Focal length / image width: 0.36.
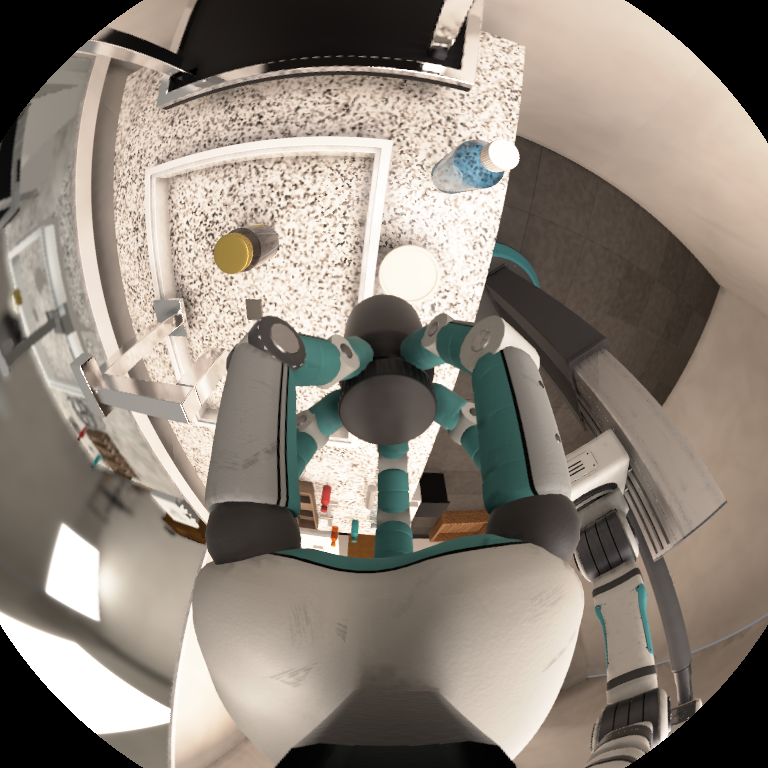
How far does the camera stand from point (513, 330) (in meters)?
0.07

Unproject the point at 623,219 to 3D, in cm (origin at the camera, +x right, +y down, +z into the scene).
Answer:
(142.2, -97.7, 96.0)

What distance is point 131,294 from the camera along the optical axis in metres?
0.42

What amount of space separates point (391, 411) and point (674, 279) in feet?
8.28

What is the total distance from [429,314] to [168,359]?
624 millimetres

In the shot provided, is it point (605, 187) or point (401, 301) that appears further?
point (605, 187)

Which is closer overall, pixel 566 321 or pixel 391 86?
pixel 391 86

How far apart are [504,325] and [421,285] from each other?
360mm

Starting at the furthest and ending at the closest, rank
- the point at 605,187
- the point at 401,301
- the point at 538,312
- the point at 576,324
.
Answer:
1. the point at 605,187
2. the point at 538,312
3. the point at 576,324
4. the point at 401,301

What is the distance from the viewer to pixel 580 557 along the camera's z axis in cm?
32.2

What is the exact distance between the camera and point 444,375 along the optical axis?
562 millimetres

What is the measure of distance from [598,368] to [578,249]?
1.17 metres

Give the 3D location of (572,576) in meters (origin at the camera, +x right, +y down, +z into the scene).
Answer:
(0.029, 0.029, 0.027)

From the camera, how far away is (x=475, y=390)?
0.216ft

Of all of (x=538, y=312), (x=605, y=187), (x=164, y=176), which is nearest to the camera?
(x=164, y=176)

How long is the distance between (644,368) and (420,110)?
8.382ft

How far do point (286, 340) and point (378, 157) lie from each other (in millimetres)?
378

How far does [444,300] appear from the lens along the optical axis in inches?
18.31

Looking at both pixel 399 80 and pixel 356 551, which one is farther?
pixel 356 551

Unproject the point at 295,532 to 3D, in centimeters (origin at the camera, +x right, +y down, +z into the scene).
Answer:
(-1.6, 2.7, 4.3)

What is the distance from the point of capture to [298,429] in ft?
0.42

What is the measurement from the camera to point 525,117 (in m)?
0.60

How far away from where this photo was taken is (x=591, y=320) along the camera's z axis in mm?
1377
